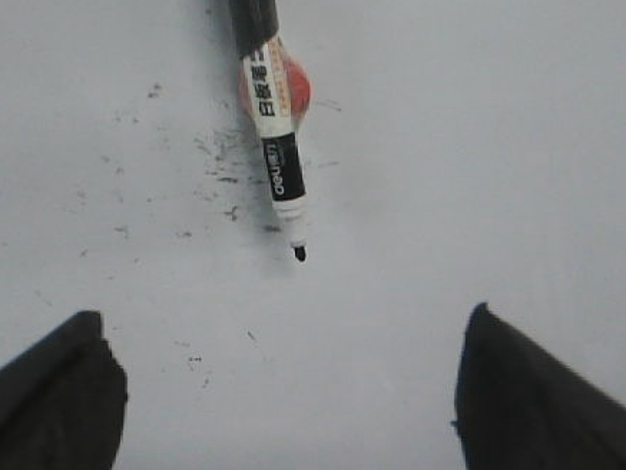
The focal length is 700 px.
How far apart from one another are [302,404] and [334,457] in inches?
1.43

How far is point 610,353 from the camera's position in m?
0.359

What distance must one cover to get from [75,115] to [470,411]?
240mm

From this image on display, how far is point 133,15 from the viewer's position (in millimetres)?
288

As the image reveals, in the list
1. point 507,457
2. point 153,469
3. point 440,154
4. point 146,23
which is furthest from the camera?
point 153,469

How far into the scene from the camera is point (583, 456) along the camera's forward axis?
3.22 inches

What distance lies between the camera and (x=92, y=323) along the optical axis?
110 mm

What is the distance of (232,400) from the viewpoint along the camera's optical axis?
35.5 centimetres

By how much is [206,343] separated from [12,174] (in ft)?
0.390

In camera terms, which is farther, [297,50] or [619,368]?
[619,368]

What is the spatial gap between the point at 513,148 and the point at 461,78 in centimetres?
4.1

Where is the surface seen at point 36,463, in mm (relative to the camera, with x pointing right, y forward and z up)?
(-33, 86, -28)

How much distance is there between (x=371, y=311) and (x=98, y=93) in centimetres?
16.2

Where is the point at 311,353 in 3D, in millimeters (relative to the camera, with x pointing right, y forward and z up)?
(-1, 349, -58)

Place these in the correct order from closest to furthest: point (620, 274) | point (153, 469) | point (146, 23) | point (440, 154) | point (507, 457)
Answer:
point (507, 457)
point (146, 23)
point (440, 154)
point (620, 274)
point (153, 469)

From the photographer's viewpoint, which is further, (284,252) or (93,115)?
(284,252)

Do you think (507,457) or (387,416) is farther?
(387,416)

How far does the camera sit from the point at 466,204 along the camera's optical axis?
32.7 cm

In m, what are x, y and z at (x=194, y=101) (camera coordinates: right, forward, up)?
(-0.052, 0.302, 0.058)

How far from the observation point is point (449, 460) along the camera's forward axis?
0.378m

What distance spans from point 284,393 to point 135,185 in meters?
0.128

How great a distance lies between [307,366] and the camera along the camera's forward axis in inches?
13.82

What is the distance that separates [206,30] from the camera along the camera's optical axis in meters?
0.293
